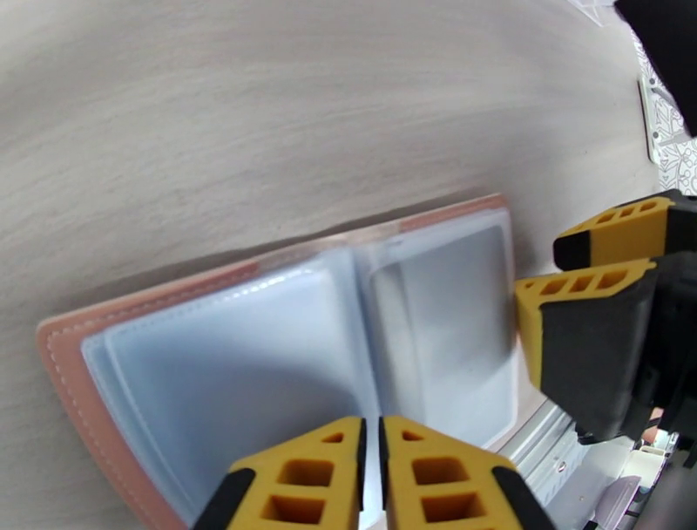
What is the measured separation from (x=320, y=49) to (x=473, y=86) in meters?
0.067

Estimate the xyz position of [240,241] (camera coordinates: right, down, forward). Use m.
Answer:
(-0.029, -0.004, 0.083)

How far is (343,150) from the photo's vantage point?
9.7 cm

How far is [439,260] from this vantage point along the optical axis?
0.107 m

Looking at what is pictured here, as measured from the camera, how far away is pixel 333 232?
97 millimetres

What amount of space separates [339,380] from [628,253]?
0.420 feet

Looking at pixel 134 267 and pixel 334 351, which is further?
pixel 334 351

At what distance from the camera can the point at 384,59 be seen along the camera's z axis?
102 millimetres

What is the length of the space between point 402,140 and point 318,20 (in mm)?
46

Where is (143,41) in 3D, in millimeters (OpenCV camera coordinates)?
(-52, -52, 62)

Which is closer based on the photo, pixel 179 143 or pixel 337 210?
pixel 179 143

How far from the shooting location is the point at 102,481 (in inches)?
2.38

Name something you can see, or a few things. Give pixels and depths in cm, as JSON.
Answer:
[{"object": "pink cover", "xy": [69, 365], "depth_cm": 5.5}]

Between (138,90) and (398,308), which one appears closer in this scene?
(138,90)

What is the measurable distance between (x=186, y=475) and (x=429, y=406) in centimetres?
7.7

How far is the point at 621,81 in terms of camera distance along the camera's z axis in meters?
0.277

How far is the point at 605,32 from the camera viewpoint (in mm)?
256

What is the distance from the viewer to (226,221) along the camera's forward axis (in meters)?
0.081
